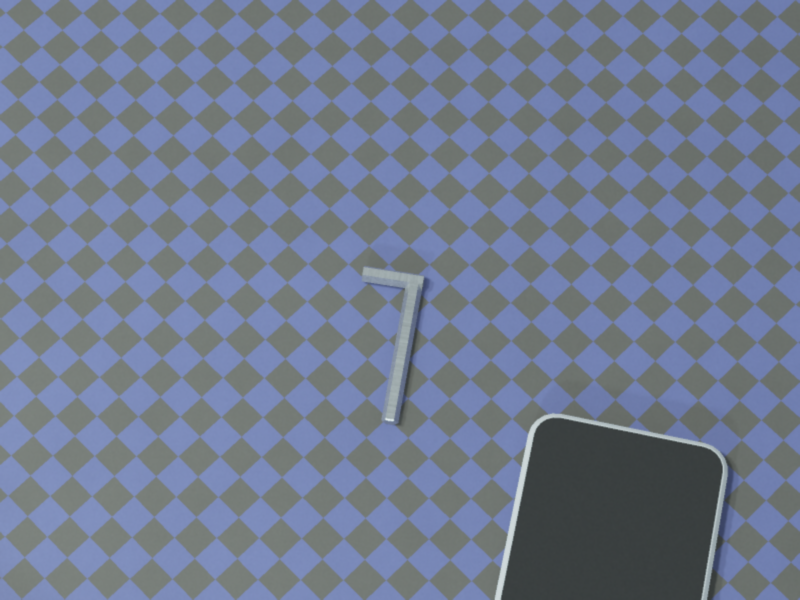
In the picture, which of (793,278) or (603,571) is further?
(793,278)

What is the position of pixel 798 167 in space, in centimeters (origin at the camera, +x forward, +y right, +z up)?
(87.2, 15.9, 5.3)

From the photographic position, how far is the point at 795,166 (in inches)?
34.34

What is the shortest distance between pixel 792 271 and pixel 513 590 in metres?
0.17

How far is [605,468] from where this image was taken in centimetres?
81.8

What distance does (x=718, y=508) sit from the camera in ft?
2.67

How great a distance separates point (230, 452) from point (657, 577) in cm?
16.7

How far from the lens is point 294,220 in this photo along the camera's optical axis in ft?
2.83

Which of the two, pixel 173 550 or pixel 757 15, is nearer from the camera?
pixel 173 550

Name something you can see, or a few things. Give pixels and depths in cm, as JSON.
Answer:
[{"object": "hex key", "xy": [402, 336], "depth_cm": 84.0}]

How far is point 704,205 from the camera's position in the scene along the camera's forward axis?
866mm

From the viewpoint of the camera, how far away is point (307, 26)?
2.939 feet

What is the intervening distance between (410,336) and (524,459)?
6.6cm

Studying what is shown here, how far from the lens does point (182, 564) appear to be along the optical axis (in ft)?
2.67

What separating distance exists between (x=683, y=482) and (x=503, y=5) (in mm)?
216

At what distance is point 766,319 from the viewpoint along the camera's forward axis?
0.85m

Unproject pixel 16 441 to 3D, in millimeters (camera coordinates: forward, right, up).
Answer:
(831, -146, -54)

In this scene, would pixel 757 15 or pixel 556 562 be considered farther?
pixel 757 15
